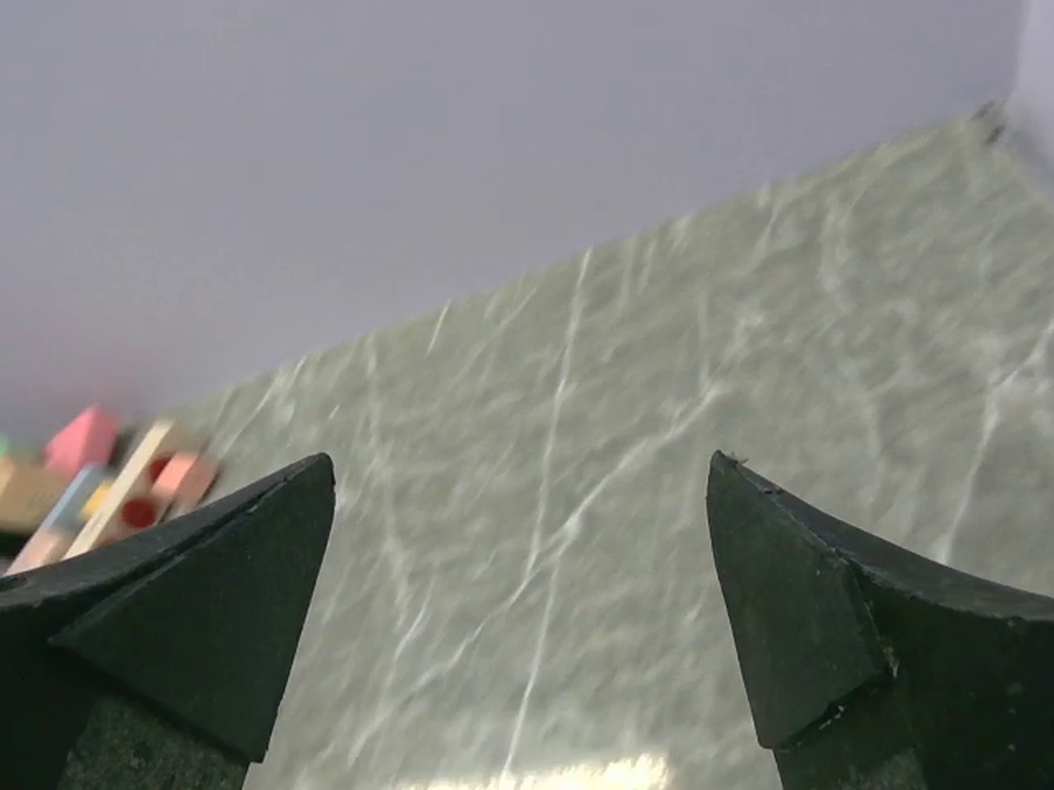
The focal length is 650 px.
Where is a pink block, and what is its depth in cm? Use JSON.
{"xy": [83, 445], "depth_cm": 70.5}
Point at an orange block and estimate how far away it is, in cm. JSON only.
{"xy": [185, 481], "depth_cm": 61.6}
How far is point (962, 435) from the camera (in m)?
0.380
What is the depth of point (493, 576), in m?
0.456
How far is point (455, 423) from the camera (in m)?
0.552
